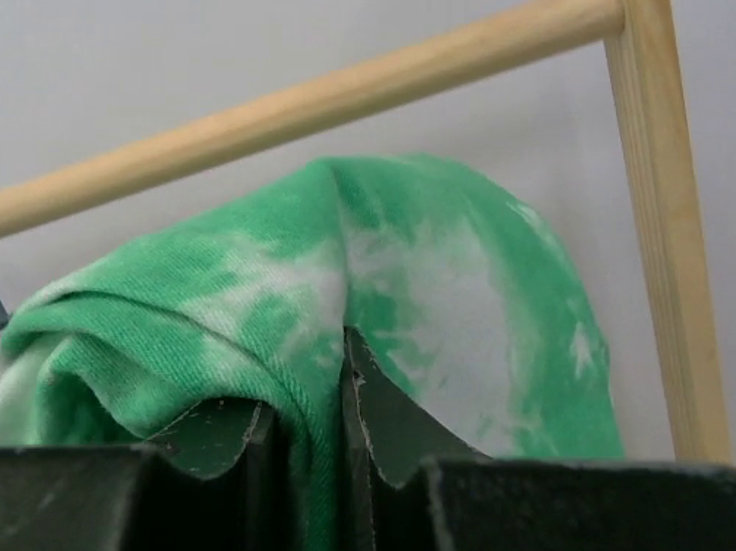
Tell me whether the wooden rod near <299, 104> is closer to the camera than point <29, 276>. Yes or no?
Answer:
Yes
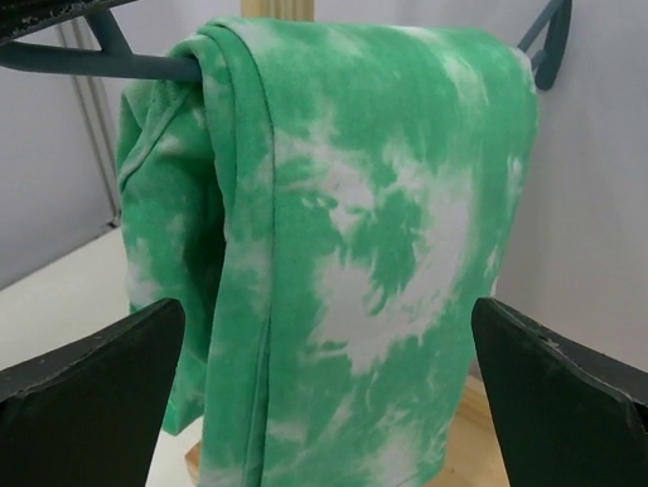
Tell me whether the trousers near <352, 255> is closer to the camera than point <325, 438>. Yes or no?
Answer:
Yes
